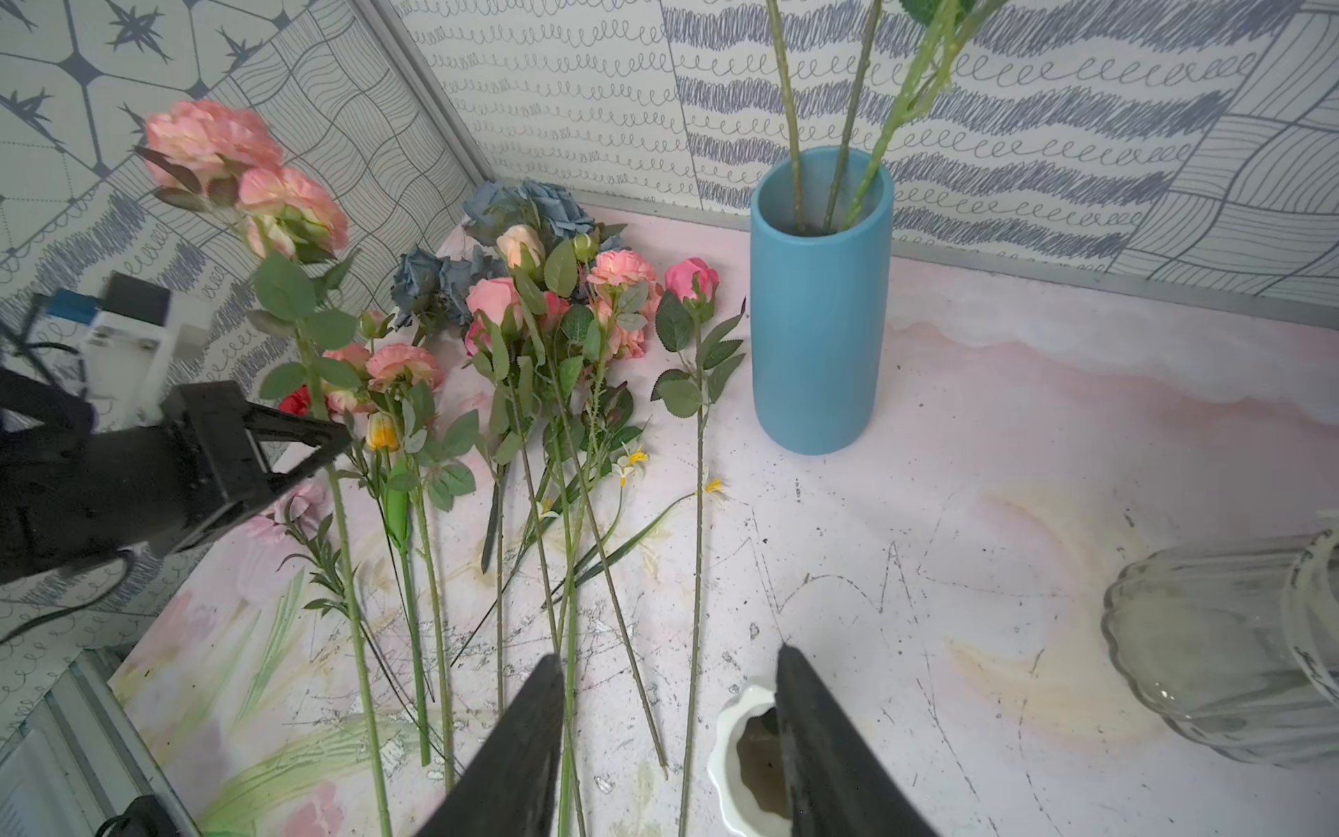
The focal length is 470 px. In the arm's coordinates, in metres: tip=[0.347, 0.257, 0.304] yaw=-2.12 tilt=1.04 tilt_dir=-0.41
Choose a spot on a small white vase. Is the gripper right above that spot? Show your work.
Small white vase: pixel (755, 692)
Spot straight below the gripper: (730, 702)
Error right in the picture ≈ 0.010 m
Error up in the picture ≈ 0.003 m
Picture right, in the arm's axes = (cos(yaw), sin(yaw)) = (cos(-2.12), sin(-2.12)) = (-0.522, -0.853)
Picture up, in the arm's axes = (-sin(yaw), cos(yaw)) = (0.853, -0.522)
Move = error right × picture right + error up × picture up = 0.010 × (-0.522, -0.853) + 0.003 × (0.853, -0.522) = (-0.003, -0.010) m
New position = tip + move = (0.347, 0.257) + (-0.003, -0.010) = (0.344, 0.247) m
Length of the move = √((-0.003)² + (-0.010)²) = 0.010 m
Lined up (within 0.02 m)? 0.010 < 0.02, so yes
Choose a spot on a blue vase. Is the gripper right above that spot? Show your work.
Blue vase: pixel (820, 277)
Spot straight below the gripper: (730, 702)
Error right in the picture ≈ 0.061 m
Error up in the picture ≈ 0.176 m
Picture right, in the arm's axes = (cos(yaw), sin(yaw)) = (cos(-2.12), sin(-2.12)) = (-0.522, -0.853)
Picture up, in the arm's axes = (-sin(yaw), cos(yaw)) = (0.853, -0.522)
Move = error right × picture right + error up × picture up = 0.061 × (-0.522, -0.853) + 0.176 × (0.853, -0.522) = (0.118, -0.144) m
New position = tip + move = (0.347, 0.257) + (0.118, -0.144) = (0.465, 0.113) m
Length of the move = √(0.118² + (-0.144)²) = 0.186 m
Lined up (within 0.02 m)? 0.186 ≥ 0.02, so no
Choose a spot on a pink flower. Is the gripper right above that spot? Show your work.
Pink flower: pixel (690, 268)
Spot straight below the gripper: (730, 702)
Error right in the picture ≈ -0.028 m
Error up in the picture ≈ 0.353 m
Picture right, in the arm's axes = (cos(yaw), sin(yaw)) = (cos(-2.12), sin(-2.12)) = (-0.522, -0.853)
Picture up, in the arm's axes = (-sin(yaw), cos(yaw)) = (0.853, -0.522)
Move = error right × picture right + error up × picture up = -0.028 × (-0.522, -0.853) + 0.353 × (0.853, -0.522) = (0.316, -0.160) m
New position = tip + move = (0.347, 0.257) + (0.316, -0.160) = (0.663, 0.097) m
Length of the move = √(0.316² + (-0.160)²) = 0.354 m
Lined up (within 0.02 m)? 0.354 ≥ 0.02, so no
